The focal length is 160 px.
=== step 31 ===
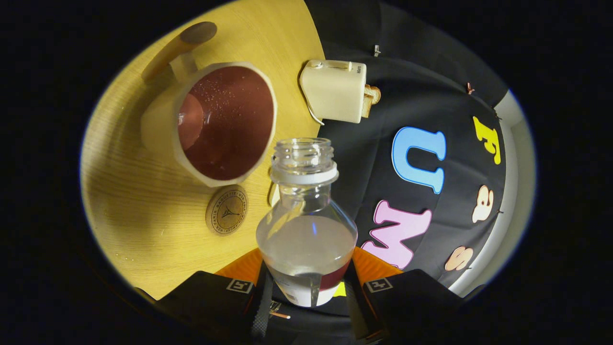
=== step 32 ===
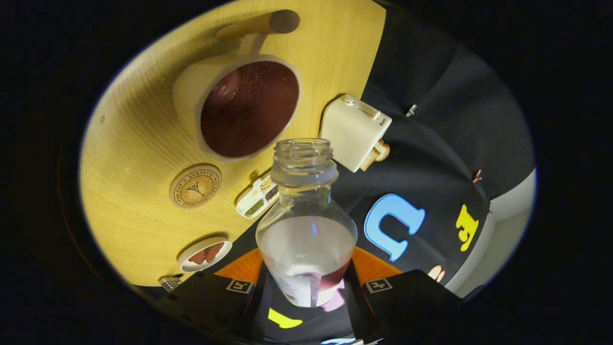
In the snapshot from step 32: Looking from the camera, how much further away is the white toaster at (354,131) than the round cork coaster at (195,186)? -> 6.1 inches
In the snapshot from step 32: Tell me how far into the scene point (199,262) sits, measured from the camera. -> 11.7 inches
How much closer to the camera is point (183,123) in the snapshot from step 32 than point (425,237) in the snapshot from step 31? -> 16.4 inches
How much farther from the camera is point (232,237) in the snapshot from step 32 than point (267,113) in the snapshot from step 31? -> 13.5 inches
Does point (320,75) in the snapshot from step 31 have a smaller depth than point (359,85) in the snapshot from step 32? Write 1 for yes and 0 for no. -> 1
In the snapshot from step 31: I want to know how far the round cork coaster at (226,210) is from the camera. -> 8.1 inches
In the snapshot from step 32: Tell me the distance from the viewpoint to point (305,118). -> 13.4 inches
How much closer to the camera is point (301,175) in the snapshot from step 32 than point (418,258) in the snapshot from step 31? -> 17.6 inches
